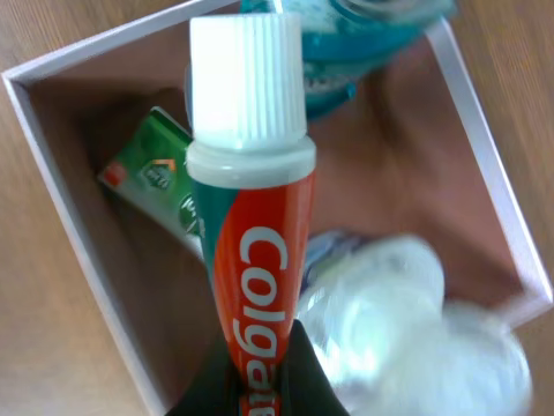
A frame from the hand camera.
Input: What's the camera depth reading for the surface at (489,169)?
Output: ~19.0 cm
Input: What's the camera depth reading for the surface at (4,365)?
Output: ~22.8 cm
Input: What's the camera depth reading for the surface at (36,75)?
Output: ~15.1 cm
